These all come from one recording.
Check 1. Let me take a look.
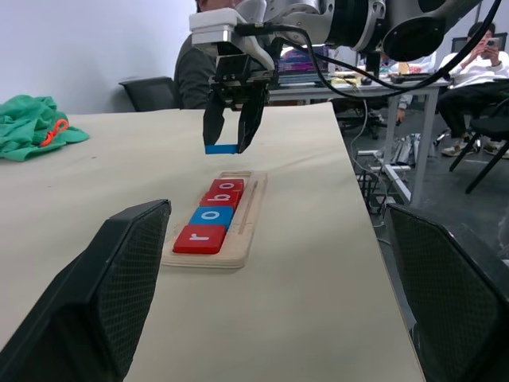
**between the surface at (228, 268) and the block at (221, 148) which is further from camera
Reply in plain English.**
Between the surface at (228, 268) and the block at (221, 148), the object deeper in the scene is the block at (221, 148).

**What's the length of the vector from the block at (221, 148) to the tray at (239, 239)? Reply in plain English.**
The actual distance between the block at (221, 148) and the tray at (239, 239) is close to 0.140 m.

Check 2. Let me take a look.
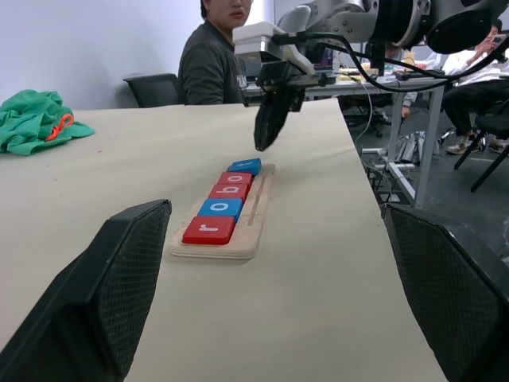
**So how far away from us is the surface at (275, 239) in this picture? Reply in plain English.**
The surface at (275, 239) appears at a camera distance of 0.214 m.

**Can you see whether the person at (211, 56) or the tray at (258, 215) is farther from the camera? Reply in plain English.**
Of the person at (211, 56) and the tray at (258, 215), the more remote from the camera is the person.

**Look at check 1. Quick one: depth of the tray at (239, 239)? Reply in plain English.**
The camera sees the tray at (239, 239) at a depth of 0.216 m.

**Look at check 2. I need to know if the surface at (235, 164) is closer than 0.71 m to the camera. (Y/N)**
Y.

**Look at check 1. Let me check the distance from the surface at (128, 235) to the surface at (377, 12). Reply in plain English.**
Measured point to point, the surface at (128, 235) and the surface at (377, 12) are 0.352 m apart.

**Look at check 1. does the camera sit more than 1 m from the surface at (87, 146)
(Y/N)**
N.

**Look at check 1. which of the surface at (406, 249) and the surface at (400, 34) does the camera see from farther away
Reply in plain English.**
Seen from the camera, of the surface at (406, 249) and the surface at (400, 34) the further one is the surface at (400, 34).

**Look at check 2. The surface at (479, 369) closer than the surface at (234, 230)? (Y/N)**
Y.

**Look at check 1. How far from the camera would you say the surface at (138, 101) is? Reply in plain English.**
The camera sees the surface at (138, 101) at a depth of 0.930 m.

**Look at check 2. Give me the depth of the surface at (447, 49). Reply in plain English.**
The scene depth at the surface at (447, 49) is 0.325 m.

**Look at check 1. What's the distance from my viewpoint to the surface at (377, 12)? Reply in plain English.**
The depth of the surface at (377, 12) is 0.318 m.

